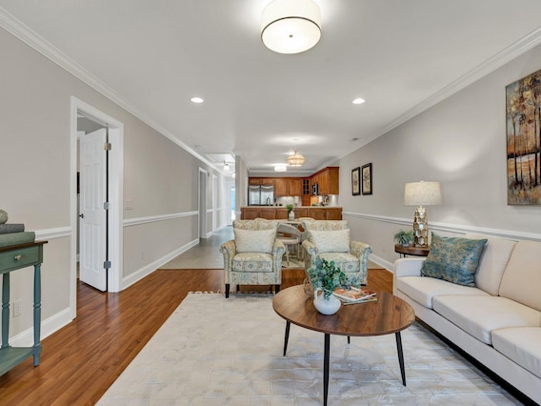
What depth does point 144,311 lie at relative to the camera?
3139 millimetres

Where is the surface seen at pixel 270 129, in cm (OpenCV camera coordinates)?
(1, -131, 509)

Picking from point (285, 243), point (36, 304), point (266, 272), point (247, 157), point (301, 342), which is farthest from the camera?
point (247, 157)

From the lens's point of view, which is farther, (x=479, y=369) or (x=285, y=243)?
(x=285, y=243)

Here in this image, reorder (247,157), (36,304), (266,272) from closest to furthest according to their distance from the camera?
(36,304) → (266,272) → (247,157)

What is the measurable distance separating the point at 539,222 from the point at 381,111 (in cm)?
236

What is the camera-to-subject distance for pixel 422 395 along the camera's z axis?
5.86ft

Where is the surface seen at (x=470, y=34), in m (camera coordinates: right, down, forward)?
(1.57, -1.32, 2.28)

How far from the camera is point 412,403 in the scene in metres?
1.71

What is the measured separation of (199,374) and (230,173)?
37.4 ft

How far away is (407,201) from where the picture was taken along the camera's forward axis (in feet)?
11.4

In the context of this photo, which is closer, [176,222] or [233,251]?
[233,251]

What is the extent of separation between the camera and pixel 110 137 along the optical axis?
3.70m

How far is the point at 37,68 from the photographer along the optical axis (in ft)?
7.83

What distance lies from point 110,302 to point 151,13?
304 centimetres

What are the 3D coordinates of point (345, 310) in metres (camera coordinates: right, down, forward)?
(0.53, 0.75, 2.03)

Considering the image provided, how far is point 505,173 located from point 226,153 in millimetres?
6066

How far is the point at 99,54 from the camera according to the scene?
2573 millimetres

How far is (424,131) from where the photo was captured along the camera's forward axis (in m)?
3.93

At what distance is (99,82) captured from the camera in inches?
123

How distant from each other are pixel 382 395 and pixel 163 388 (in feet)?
4.50

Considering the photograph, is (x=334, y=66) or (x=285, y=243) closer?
(x=334, y=66)

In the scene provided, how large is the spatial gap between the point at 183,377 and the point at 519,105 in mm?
3456
